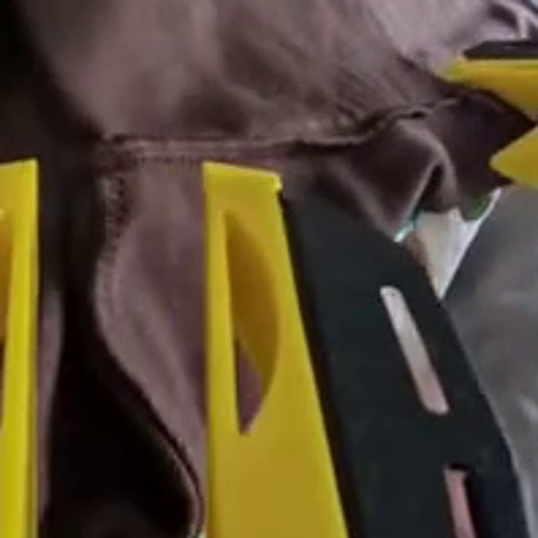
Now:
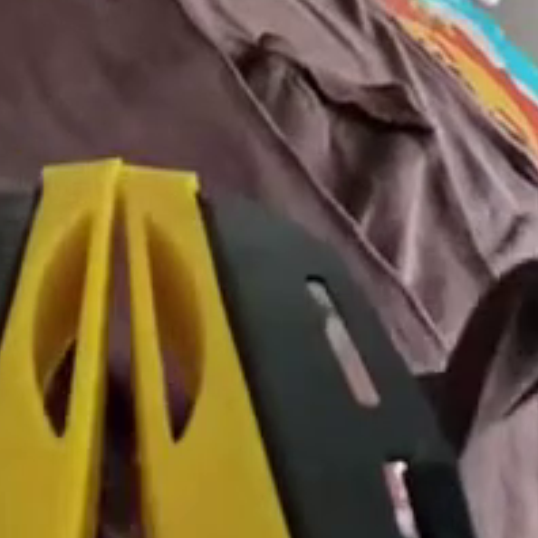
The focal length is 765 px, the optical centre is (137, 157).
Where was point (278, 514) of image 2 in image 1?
on the gripper
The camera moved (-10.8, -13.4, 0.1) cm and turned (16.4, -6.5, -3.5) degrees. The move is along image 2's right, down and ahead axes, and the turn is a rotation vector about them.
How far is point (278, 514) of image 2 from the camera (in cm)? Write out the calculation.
Same point in image 1: it moves with the camera, so can't triangulate
Depth ≈ 7.0 cm
